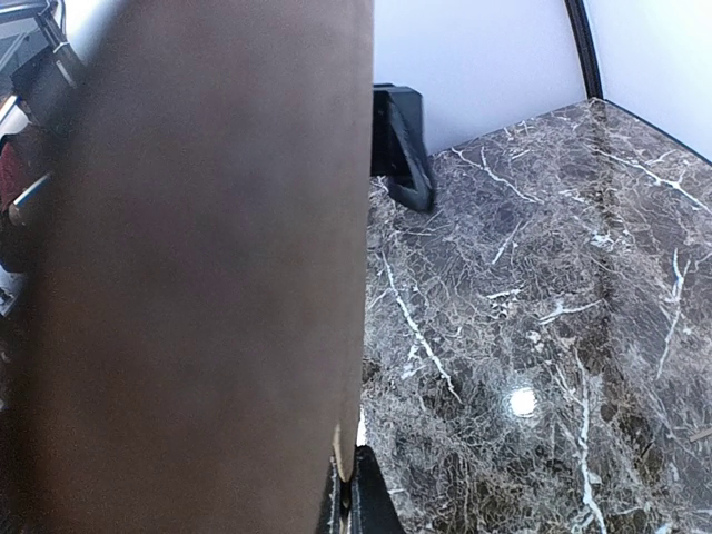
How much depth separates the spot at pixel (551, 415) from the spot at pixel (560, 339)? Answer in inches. 1.9 inches
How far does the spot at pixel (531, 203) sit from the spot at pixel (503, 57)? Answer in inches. 14.8 inches
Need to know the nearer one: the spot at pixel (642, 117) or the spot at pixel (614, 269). the spot at pixel (614, 269)
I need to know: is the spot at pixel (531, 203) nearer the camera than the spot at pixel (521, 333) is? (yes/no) no
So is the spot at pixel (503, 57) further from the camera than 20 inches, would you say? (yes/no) yes
